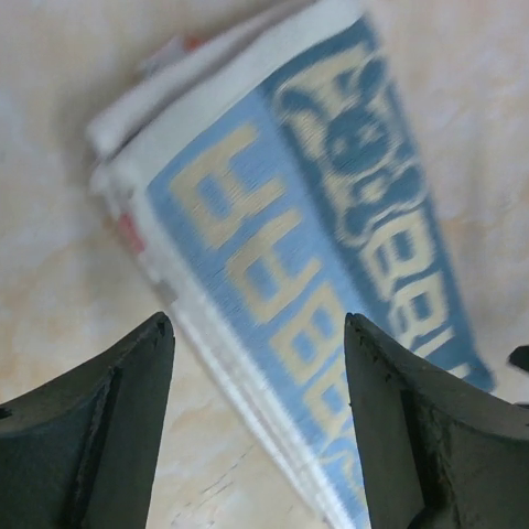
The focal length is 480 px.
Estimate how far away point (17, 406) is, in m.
0.079
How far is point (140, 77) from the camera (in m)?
0.177
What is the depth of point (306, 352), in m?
0.219
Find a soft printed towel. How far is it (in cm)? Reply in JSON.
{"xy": [258, 179], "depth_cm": 19.1}
